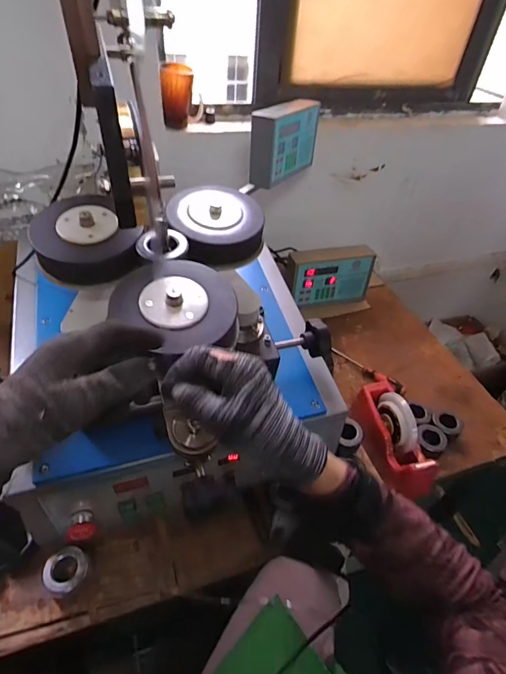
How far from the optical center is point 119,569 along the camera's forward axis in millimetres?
590

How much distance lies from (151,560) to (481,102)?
5.035 ft

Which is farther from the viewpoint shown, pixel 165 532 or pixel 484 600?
pixel 165 532

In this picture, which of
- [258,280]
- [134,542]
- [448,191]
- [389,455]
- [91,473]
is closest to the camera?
[91,473]

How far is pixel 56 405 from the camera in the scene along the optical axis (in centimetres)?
24.5

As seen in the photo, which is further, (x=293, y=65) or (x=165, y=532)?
(x=293, y=65)

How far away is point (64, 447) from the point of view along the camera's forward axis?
1.720 ft

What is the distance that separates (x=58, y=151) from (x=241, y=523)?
86.1 centimetres

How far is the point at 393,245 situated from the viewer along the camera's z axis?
1.397 meters

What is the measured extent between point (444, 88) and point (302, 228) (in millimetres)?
555

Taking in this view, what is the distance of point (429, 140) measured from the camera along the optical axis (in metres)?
1.224

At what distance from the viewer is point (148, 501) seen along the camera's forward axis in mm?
588

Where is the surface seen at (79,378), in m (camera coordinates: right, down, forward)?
(-0.115, 0.028, 0.259)

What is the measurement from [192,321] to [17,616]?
1.665 feet

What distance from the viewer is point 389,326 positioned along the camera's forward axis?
1022 millimetres

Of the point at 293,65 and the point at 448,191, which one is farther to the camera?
the point at 448,191

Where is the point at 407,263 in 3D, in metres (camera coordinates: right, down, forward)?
(0.588, -0.281, 1.481)

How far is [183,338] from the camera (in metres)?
0.383

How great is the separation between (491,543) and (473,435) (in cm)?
65.1

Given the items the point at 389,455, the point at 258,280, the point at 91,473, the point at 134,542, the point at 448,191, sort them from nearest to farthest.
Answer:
the point at 91,473 < the point at 134,542 < the point at 389,455 < the point at 258,280 < the point at 448,191

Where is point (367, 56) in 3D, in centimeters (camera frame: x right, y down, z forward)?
(29.5, -72.1, 99.8)

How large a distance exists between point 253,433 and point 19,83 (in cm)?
88.1

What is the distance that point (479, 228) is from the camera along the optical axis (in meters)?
1.471
